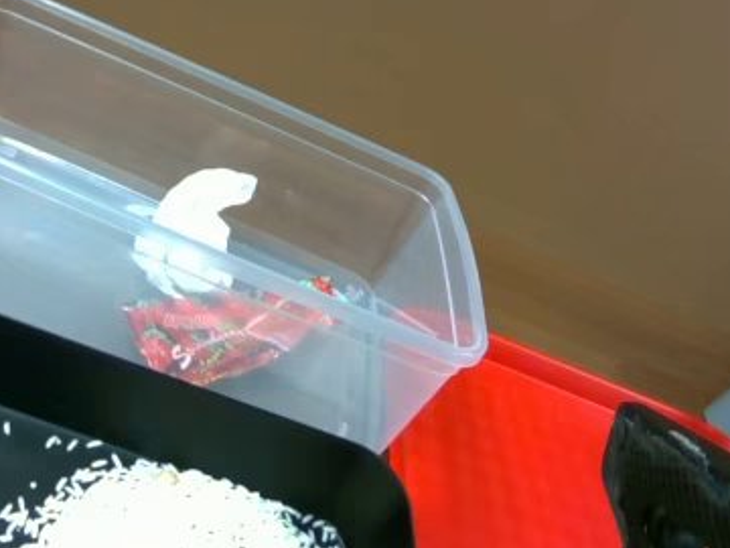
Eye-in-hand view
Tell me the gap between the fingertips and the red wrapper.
The Euclidean distance from the gripper fingertips to the red wrapper is 0.185 m.

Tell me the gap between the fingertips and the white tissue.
The Euclidean distance from the gripper fingertips to the white tissue is 0.291 m.

